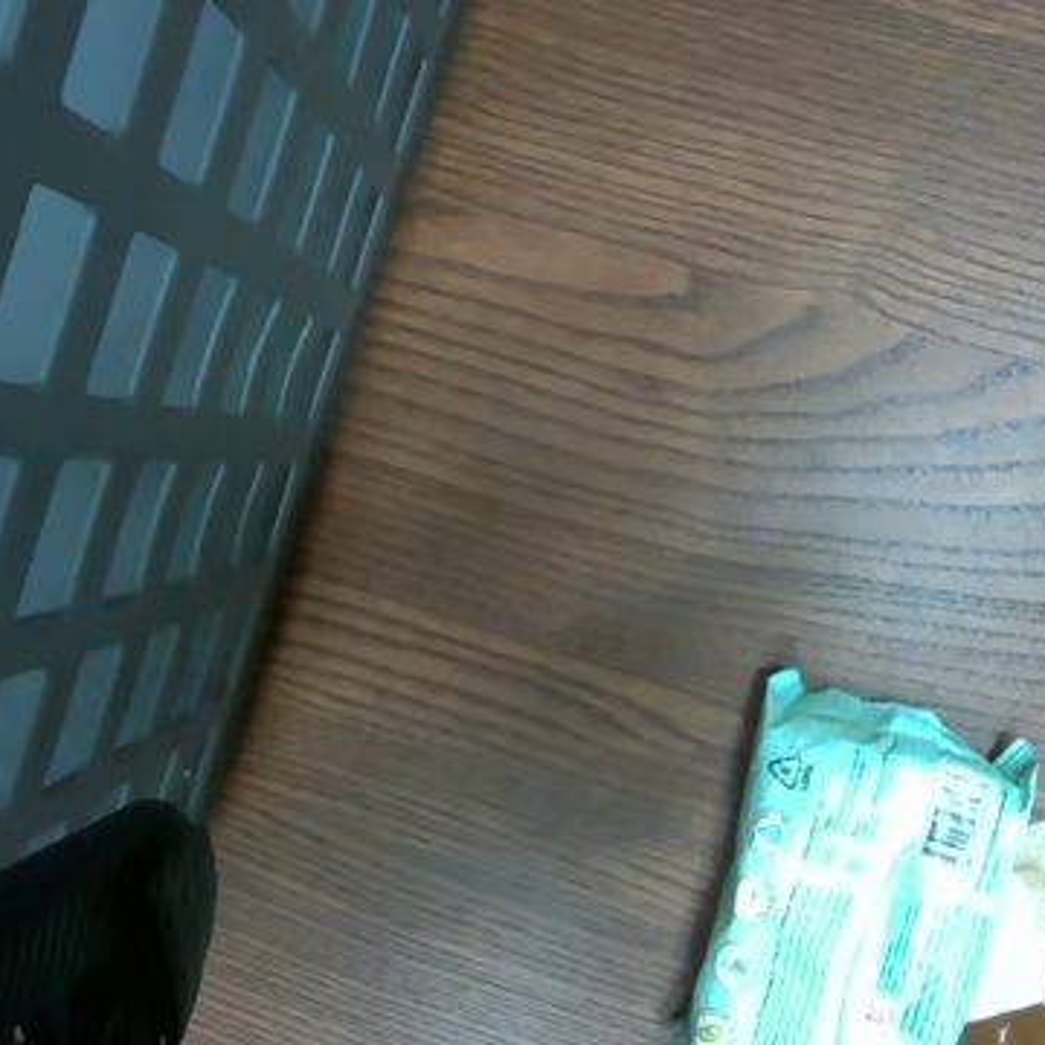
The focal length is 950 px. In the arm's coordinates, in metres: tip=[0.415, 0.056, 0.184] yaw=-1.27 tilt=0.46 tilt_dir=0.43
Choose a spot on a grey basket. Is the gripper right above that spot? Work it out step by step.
Grey basket: at (59, 193)
Going straight down, the gripper lands at: (684, 637)
Gap right in the picture: about -0.078 m
Gap up in the picture: about 0.076 m
Picture right, in the arm's axes = (cos(yaw), sin(yaw)) = (cos(-1.27), sin(-1.27)) = (0.296, -0.955)
Picture up, in the arm's axes = (-sin(yaw), cos(yaw)) = (0.955, 0.296)
Move = gap right * picture right + gap up * picture up = -0.078 * (0.296, -0.955) + 0.076 * (0.955, 0.296) = (0.049, 0.097) m
Goal = tip + move = (0.415, 0.056) + (0.049, 0.097) = (0.464, 0.153) m
Distance to move = sqrt(0.049^2 + 0.097^2) = 0.109 m
Lined up (within 0.02 m)? 0.109 >= 0.02, so no
